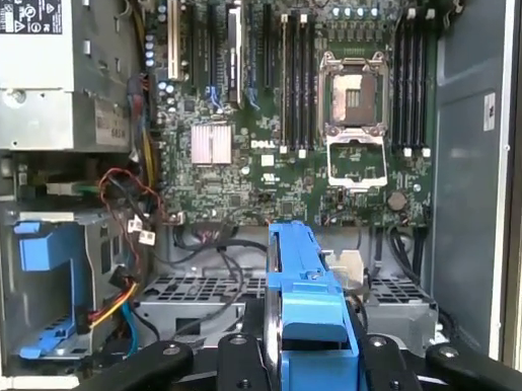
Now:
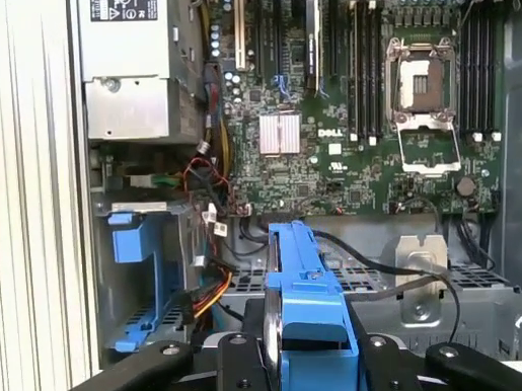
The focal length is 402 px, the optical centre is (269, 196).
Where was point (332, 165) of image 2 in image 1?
[265, 176]
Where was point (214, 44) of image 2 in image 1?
[148, 53]
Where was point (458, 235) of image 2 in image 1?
[392, 248]
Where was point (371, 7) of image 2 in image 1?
[303, 21]
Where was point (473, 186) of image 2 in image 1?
[404, 201]
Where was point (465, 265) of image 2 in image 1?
[397, 279]
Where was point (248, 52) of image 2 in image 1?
[182, 62]
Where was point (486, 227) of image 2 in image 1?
[419, 241]
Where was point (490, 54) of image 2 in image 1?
[422, 69]
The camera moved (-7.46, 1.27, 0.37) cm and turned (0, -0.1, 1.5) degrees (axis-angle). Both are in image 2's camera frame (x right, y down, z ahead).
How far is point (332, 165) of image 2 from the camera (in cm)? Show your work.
Match in image 1: (265, 176)
Lens distortion: small
With the camera's turn undone = (265, 176) rotated by (0, 0.1, -1.5) degrees = (265, 176)
Disparity in x = 265 - 332 = -67 px
Pixels from centre = 265 - 269 = -4 px
Depth = (focal length × move right - pixels from centre × move ahead) / disparity = (402 × (-7.46) - (-4) × 0.37) / (-67) = (-2998.92 - (-1.48)) / (-67) = -2997.44 / (-67) = 44.7 cm
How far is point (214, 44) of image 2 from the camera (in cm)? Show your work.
Match in image 1: (148, 53)
Lens distortion: small
With the camera's turn undone = (148, 53) rotated by (0, 0.1, -1.5) degrees = (145, 56)
Disparity in x = 145 - 214 = -69 px
Pixels from centre = 145 - 269 = -124 px
Depth = (focal length × move right - pixels from centre × move ahead) / disparity = (402 × (-7.46) - (-124) × 0.37) / (-69) = (-2998.92 - (-45.88)) / (-69) = -2953.04 / (-69) = 42.8 cm
